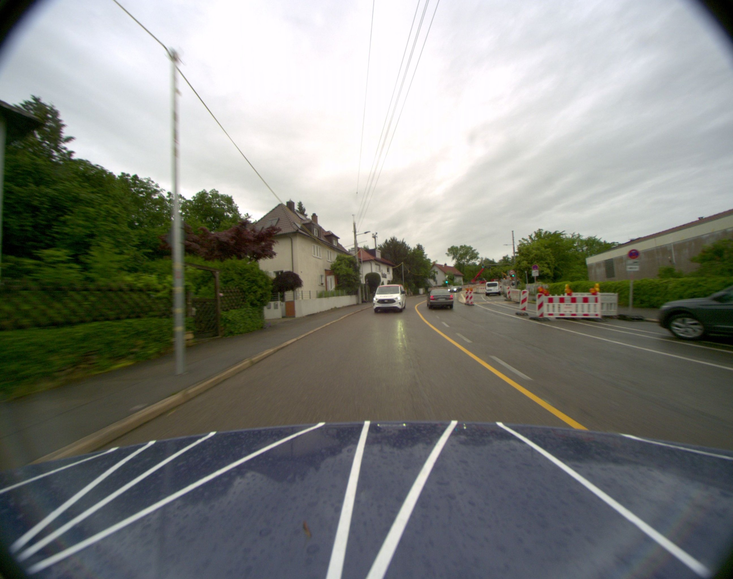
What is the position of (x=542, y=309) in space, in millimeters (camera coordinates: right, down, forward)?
(7515, 757, 11074)

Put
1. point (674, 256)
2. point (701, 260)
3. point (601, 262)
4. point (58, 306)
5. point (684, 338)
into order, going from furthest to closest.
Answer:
point (601, 262), point (674, 256), point (701, 260), point (684, 338), point (58, 306)

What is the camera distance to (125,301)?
5.97 meters

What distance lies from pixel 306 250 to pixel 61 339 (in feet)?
65.8

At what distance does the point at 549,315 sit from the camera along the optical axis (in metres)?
11.1

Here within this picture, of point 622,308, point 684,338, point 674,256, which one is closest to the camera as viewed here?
point 684,338

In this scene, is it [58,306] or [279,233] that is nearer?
[58,306]

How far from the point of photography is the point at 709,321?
6224 mm

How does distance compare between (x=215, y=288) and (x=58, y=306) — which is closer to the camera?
(x=58, y=306)

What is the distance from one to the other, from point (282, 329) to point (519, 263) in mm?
44948

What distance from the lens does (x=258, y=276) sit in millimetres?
11137

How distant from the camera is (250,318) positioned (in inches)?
411

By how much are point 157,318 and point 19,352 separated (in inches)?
106

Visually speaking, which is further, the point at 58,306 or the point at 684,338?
the point at 684,338

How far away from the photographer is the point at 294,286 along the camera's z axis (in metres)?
20.2

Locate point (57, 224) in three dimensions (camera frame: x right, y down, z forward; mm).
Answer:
(-13768, -3007, 11411)

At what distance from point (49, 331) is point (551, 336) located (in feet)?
40.0

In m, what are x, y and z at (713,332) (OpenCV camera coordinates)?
(8.22, 0.94, 6.12)

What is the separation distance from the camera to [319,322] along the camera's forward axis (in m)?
13.8

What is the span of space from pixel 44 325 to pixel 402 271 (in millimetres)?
48092

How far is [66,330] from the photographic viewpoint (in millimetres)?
4872

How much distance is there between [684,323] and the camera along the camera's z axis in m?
6.78

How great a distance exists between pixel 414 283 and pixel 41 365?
4924 cm
